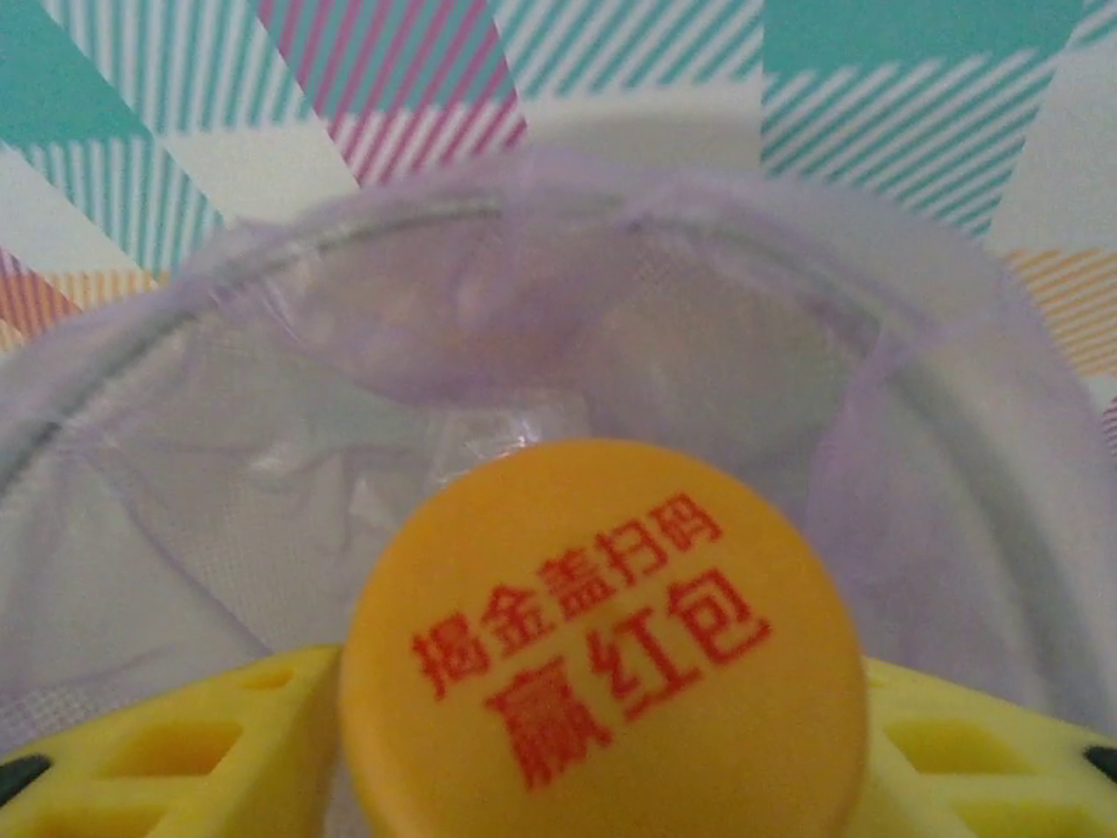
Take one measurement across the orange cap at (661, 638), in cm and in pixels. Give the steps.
Real size ≈ 4.2 cm
Edges: (348, 638), (856, 638)
Size in the image = 856 - 348 = 508 px
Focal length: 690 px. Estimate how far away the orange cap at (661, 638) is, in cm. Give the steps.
Depth = focal length · real size / size in the image = 690 · 4.2 / 508 = 5.7 cm
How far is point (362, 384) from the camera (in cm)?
22.7
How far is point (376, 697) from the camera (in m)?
0.054
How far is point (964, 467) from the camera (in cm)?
11.9
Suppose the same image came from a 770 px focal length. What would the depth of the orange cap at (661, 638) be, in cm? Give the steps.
Depth = focal length · real size / size in the image = 770 · 4.2 / 508 = 6.4 cm
